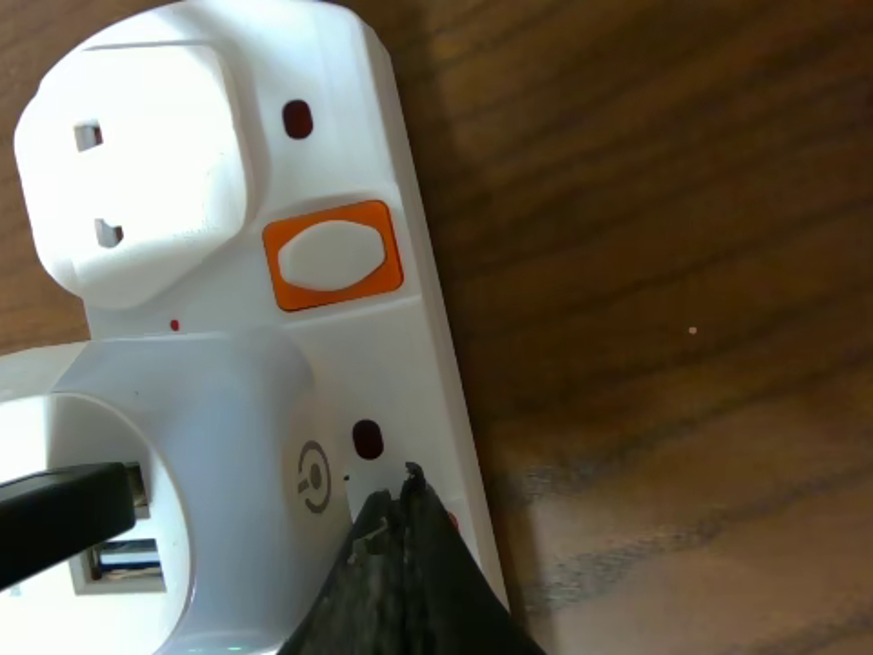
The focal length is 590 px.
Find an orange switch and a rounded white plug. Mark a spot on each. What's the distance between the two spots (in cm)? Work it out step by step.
Orange switch: pixel (331, 255), depth ≈ 9.9 cm
Rounded white plug: pixel (140, 164), depth ≈ 10.3 cm
Gap in the image plane ≈ 3.7 cm
Depth gap = 10.3 − 9.9 = 0.4 cm
Distance = √(gap in the image plane² + depth gap²) = √(3.7² + 0.4²) = 3.7 cm
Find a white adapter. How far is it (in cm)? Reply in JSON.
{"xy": [106, 453], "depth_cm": 7.2}
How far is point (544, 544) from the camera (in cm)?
11.5
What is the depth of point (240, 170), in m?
0.097
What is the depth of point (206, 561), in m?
0.070
